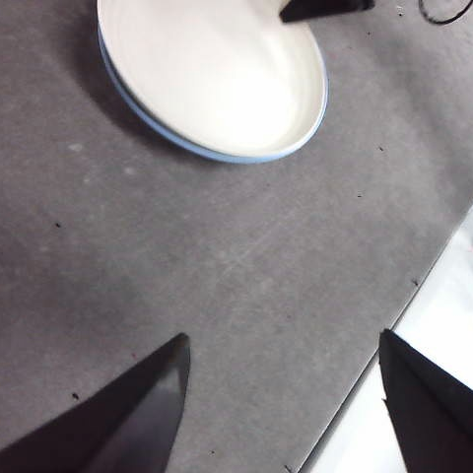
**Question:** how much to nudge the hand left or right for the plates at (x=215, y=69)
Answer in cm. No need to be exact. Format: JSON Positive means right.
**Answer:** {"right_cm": -7}

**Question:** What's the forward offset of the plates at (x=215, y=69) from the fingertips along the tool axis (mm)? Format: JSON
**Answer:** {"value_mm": 351}

